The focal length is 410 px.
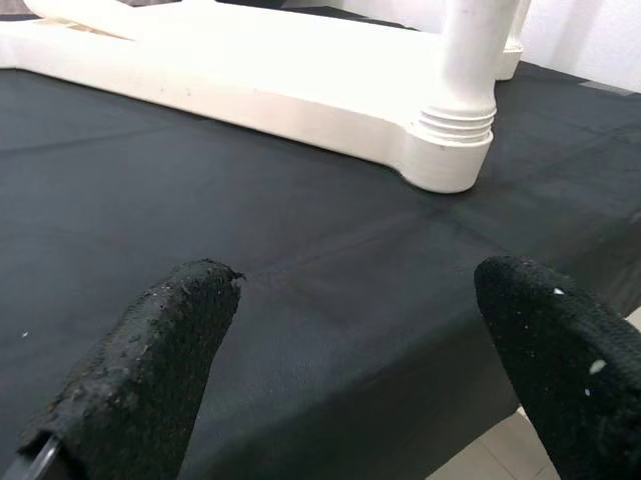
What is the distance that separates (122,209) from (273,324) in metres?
0.12

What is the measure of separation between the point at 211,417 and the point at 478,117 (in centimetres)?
21.5

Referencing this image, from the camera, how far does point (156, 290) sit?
0.08 m

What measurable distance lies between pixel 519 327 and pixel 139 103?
367 millimetres

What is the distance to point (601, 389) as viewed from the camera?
61 mm

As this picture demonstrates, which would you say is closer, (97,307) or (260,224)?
(97,307)

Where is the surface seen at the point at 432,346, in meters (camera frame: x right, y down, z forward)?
(0.045, 0.043, 0.170)

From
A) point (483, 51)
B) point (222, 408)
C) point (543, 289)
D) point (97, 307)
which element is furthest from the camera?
point (483, 51)

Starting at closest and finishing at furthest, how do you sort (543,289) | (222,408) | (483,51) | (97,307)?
1. (543,289)
2. (222,408)
3. (97,307)
4. (483,51)

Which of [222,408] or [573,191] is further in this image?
[573,191]

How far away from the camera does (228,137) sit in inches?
12.27

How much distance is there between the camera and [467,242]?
8.88 inches

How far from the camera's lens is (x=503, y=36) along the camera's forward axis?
22.1 cm

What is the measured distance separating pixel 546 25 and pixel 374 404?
633 mm

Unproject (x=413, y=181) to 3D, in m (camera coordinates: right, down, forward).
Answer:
(0.059, -0.040, 0.269)

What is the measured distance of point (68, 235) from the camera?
0.20m

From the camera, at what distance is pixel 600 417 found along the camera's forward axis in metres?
0.06

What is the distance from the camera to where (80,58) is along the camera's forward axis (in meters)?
0.38

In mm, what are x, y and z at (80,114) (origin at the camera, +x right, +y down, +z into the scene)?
(-197, -104, 328)

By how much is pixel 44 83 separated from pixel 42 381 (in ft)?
1.14

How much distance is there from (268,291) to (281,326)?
2.1cm

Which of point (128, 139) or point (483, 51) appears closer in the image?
point (483, 51)

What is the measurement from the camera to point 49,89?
1.199 ft
